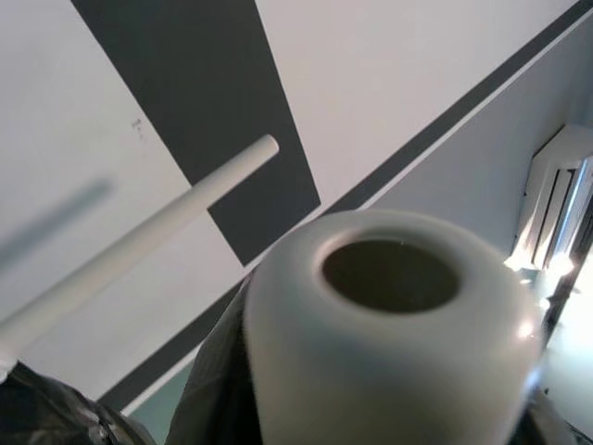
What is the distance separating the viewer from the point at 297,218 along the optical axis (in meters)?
0.729

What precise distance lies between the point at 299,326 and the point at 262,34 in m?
0.500

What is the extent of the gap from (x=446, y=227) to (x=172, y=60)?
447mm

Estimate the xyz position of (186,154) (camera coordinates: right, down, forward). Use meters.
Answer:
(-0.156, -0.091, 0.504)

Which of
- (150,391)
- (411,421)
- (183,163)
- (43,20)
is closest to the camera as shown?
(411,421)

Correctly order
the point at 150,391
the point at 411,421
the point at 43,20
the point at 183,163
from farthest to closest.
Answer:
the point at 150,391
the point at 183,163
the point at 43,20
the point at 411,421

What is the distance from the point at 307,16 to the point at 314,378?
559 mm

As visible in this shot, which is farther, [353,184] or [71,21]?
[353,184]

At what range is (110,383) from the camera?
62.0 cm

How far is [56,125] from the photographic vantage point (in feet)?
1.273

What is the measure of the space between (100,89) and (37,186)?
12.7cm

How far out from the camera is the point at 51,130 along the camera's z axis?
387mm

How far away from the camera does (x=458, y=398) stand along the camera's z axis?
2.53 inches

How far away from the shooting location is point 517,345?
0.229ft

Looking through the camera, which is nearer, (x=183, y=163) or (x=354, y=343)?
(x=354, y=343)

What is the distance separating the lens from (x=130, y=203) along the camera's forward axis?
1.602 ft

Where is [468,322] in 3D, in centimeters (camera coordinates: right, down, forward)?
(3.2, 1.9, 7.2)

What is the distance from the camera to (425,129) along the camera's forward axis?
898 millimetres

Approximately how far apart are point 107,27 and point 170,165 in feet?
0.568

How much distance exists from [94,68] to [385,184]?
65.4cm

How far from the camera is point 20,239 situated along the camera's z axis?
1.365 feet

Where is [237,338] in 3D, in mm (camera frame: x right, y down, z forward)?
(-14, 25, 79)

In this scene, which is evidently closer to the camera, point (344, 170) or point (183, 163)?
point (183, 163)
